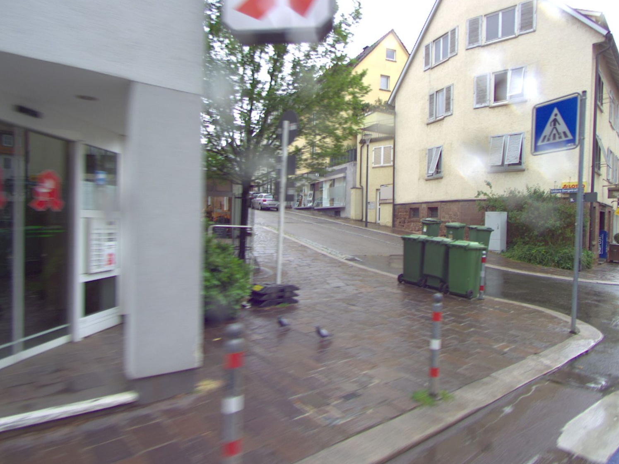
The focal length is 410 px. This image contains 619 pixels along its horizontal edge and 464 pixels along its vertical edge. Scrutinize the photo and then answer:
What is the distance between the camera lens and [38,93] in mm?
3648

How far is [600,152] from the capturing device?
16.7m

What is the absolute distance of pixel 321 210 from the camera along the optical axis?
32864 mm

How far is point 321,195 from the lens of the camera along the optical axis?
34991mm

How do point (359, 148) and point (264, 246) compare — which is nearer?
point (264, 246)

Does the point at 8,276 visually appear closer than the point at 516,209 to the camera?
Yes

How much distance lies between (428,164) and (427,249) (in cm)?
1281

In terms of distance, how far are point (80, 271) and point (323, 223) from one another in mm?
19056

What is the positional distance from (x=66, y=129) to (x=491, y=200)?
15032 millimetres

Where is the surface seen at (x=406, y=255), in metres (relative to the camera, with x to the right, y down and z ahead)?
(2.14, 0.50, 9.00)

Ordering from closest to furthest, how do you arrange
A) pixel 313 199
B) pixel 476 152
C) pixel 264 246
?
pixel 264 246 → pixel 476 152 → pixel 313 199

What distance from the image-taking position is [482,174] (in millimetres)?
17683

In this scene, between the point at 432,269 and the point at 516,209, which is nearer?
the point at 432,269

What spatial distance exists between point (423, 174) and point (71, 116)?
18516 mm

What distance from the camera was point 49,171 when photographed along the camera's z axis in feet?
13.5

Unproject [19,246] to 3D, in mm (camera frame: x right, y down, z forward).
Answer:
(-2613, 130, 3733)

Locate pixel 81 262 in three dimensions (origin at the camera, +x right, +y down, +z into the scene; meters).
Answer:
(-2.48, 0.32, 4.50)

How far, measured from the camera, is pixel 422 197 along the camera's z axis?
68.4ft

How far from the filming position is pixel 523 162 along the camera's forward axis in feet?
54.6

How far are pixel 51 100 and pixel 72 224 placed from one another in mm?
1231

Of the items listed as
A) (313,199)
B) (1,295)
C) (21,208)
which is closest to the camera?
(21,208)

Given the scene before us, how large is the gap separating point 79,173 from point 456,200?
16.9m

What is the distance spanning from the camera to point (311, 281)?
899 centimetres
